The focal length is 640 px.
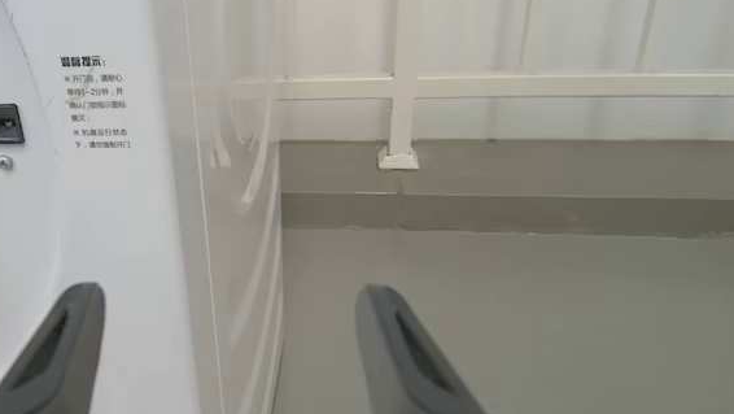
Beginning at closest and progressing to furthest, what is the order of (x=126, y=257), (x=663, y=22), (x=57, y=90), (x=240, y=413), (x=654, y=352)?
(x=57, y=90) < (x=126, y=257) < (x=240, y=413) < (x=654, y=352) < (x=663, y=22)

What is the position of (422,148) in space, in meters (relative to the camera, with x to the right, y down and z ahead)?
(0.108, -0.125, 1.461)

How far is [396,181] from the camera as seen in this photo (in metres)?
1.301

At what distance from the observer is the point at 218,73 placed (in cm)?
40.3

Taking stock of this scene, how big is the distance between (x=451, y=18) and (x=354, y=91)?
0.754 ft

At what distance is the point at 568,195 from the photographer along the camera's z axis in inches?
49.14

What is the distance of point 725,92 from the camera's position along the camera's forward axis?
132.2cm

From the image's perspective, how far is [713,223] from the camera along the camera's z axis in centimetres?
125.4

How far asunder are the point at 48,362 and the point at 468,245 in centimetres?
116.4

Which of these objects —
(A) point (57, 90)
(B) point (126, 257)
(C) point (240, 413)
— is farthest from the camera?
(C) point (240, 413)

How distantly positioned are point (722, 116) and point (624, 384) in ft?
2.588

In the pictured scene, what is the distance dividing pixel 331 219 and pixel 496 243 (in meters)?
0.302

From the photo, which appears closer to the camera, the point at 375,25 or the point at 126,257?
the point at 126,257

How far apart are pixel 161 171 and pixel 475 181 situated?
1.033 meters

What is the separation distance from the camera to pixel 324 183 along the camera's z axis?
4.218 ft

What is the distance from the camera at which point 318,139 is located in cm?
147.8

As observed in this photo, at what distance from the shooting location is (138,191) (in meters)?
0.317

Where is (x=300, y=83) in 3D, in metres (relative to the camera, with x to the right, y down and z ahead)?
(-0.145, -0.259, 1.358)

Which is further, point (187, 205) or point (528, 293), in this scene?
point (528, 293)

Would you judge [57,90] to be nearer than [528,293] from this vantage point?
Yes

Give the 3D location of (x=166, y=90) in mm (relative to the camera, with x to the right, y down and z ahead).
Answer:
(-98, -58, 303)

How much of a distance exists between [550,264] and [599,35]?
0.473m

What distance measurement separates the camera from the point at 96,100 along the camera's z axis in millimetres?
295
